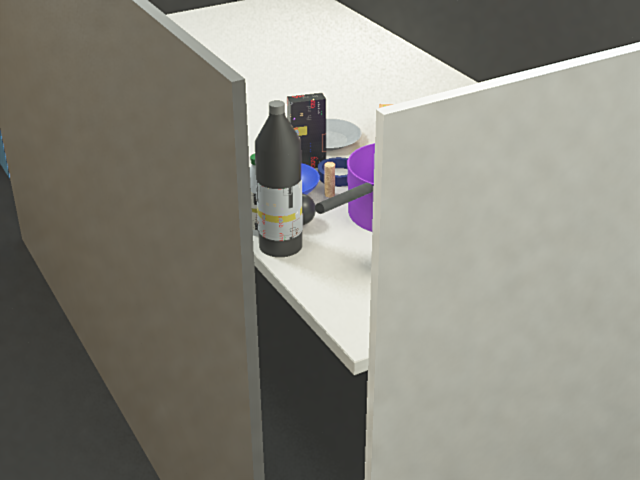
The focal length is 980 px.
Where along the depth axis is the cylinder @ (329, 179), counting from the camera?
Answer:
6.9 ft
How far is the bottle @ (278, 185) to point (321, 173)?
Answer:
1.1 ft
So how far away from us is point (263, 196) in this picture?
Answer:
6.1 ft
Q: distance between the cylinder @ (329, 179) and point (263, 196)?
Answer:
0.9 ft
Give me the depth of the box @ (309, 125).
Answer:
7.1 ft
